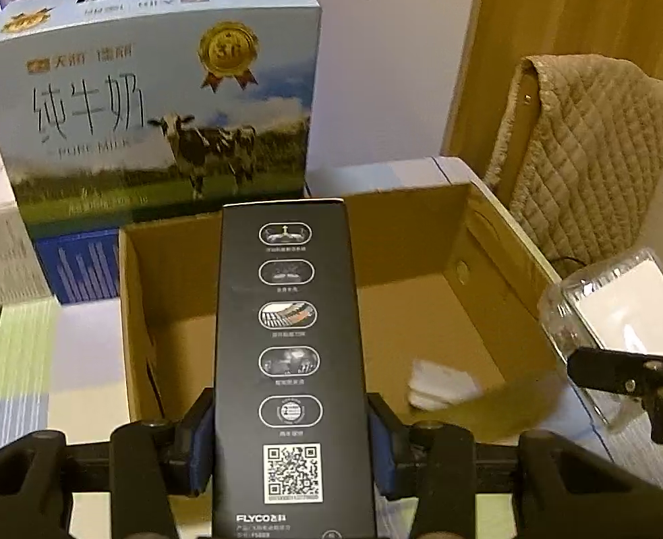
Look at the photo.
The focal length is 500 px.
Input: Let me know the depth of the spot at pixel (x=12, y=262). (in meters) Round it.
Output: 0.43 meters
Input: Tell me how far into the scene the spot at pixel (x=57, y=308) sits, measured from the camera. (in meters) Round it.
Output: 0.48 meters
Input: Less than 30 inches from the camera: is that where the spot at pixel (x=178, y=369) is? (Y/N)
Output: Y
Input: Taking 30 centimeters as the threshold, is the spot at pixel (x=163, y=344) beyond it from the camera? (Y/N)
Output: Y
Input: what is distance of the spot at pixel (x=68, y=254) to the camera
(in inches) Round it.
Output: 17 inches
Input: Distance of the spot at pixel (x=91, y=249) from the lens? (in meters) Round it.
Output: 0.44 meters
